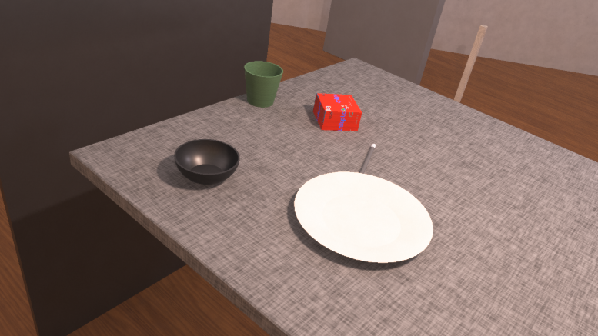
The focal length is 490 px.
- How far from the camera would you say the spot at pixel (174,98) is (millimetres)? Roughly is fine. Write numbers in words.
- one thousand four hundred forty-nine millimetres
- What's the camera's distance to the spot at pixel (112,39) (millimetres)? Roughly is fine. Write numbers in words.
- one thousand two hundred eight millimetres
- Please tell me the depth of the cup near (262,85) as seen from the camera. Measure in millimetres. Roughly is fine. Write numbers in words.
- one thousand forty-nine millimetres
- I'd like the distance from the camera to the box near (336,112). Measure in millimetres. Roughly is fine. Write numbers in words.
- one thousand twenty-three millimetres
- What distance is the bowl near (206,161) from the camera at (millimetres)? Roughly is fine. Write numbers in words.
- eight hundred seventy-one millimetres
